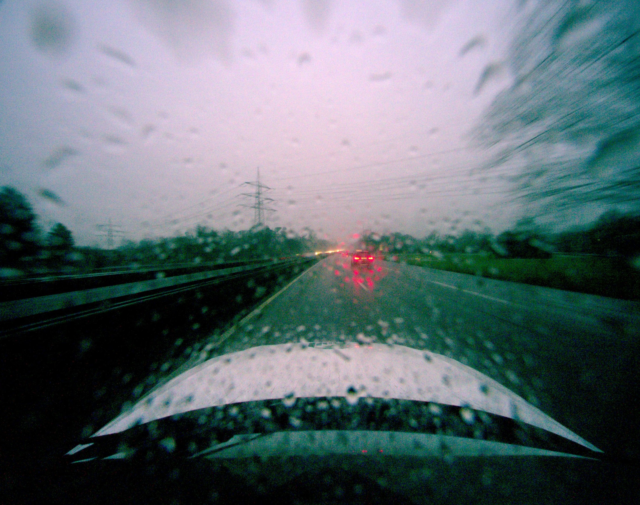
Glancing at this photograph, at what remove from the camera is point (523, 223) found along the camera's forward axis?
15754mm

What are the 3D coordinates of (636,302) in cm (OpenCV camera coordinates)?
(957, 154, 734)

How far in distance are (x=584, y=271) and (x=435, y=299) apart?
27.2 metres

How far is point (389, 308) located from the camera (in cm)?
646

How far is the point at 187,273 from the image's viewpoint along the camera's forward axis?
19.2ft

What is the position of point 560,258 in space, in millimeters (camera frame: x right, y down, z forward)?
(43334, 1280, 44020)

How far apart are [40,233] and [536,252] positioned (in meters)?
112

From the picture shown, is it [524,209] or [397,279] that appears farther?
[397,279]

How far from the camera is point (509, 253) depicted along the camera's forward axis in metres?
51.8

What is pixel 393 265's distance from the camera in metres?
51.4

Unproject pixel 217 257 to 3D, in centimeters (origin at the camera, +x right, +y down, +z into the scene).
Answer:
(-2342, 147, 5243)

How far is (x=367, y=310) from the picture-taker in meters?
6.25

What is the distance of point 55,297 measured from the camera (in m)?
3.07

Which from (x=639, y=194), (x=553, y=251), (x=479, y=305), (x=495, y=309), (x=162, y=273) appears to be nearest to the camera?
(x=162, y=273)

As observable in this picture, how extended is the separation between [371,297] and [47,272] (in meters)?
20.8

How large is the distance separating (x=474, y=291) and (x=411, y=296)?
119 inches

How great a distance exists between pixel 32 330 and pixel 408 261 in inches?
1424

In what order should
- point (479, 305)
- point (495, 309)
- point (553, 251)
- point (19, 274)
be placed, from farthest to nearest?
1. point (553, 251)
2. point (19, 274)
3. point (479, 305)
4. point (495, 309)

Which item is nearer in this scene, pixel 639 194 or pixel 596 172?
pixel 639 194

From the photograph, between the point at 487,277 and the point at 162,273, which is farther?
the point at 487,277

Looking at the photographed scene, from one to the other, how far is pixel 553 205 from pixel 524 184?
7.61ft

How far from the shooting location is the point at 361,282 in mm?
11713

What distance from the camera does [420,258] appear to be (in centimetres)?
2820
